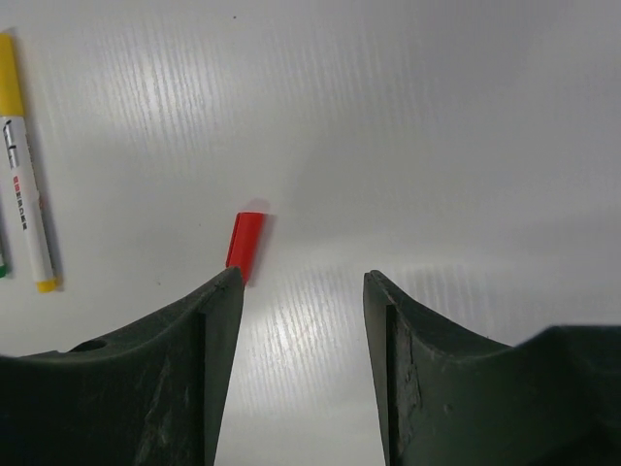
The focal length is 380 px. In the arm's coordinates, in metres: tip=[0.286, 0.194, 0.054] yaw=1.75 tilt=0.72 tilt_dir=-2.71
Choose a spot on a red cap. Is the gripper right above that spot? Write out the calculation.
Red cap: pixel (248, 222)
Going straight down, the gripper lands at: (330, 247)
Gap right in the picture ~ -0.040 m
Gap up in the picture ~ 0.012 m
Picture right, in the arm's axes = (cos(yaw), sin(yaw)) = (cos(1.75), sin(1.75)) = (-0.178, 0.984)
Picture up, in the arm's axes = (-sin(yaw), cos(yaw)) = (-0.984, -0.178)
Move = gap right * picture right + gap up * picture up = -0.040 * (-0.178, 0.984) + 0.012 * (-0.984, -0.178) = (-0.005, -0.041) m
Target = tip + move = (0.286, 0.194) + (-0.005, -0.041) = (0.281, 0.153) m
Length of the move = sqrt((-0.005)**2 + (-0.041)**2) = 0.041 m
Lined up (within 0.02 m)? 0.041 >= 0.02, so no
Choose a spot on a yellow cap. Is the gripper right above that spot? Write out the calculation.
Yellow cap: pixel (12, 106)
Going straight down, the gripper lands at: (330, 247)
Gap right in the picture ~ -0.173 m
Gap up in the picture ~ 0.071 m
Picture right, in the arm's axes = (cos(yaw), sin(yaw)) = (cos(1.75), sin(1.75)) = (-0.178, 0.984)
Picture up, in the arm's axes = (-sin(yaw), cos(yaw)) = (-0.984, -0.178)
Move = gap right * picture right + gap up * picture up = -0.173 * (-0.178, 0.984) + 0.071 * (-0.984, -0.178) = (-0.039, -0.183) m
Target = tip + move = (0.286, 0.194) + (-0.039, -0.183) = (0.247, 0.011) m
Length of the move = sqrt((-0.039)**2 + (-0.183)**2) = 0.187 m
Lined up (within 0.02 m)? 0.187 >= 0.02, so no
